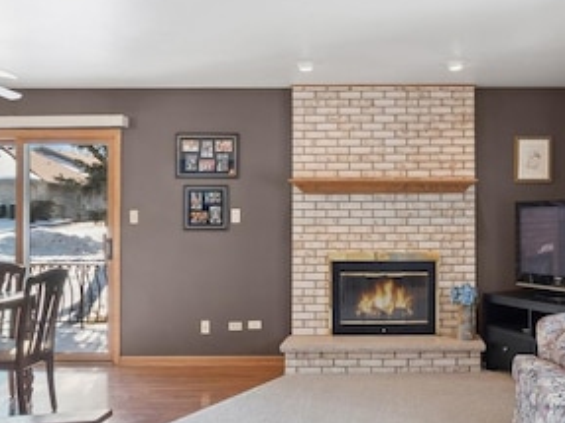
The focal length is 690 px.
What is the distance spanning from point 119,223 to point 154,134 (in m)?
0.85

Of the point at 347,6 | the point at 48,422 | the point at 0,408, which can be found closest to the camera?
the point at 48,422

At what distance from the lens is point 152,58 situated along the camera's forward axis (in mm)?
5019

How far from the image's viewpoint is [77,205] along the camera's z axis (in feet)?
20.1

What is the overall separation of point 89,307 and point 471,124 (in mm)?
3723

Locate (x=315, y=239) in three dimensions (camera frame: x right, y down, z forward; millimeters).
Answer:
(285, 233, 5903)

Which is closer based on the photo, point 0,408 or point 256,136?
point 0,408

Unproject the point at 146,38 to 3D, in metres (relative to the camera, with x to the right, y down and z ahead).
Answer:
(-0.89, -1.14, 4.48)

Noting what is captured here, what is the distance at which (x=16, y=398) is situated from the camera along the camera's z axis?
4098 mm

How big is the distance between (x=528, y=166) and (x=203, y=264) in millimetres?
2978

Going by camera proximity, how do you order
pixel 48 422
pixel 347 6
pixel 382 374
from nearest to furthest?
pixel 48 422
pixel 347 6
pixel 382 374

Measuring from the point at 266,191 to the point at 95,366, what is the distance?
212 cm

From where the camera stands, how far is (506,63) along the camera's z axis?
5184 millimetres

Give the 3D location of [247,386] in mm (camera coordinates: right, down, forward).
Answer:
(-271, 1329, 5241)

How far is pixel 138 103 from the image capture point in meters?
6.09

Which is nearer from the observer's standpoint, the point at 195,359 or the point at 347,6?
the point at 347,6

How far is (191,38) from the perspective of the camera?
4476 mm

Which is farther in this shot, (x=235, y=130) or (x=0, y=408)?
(x=235, y=130)

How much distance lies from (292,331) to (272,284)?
17.8 inches

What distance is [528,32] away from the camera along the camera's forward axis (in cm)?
430

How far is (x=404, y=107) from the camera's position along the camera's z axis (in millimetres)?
5873

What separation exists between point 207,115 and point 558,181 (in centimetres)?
313

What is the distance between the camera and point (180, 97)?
6.09m
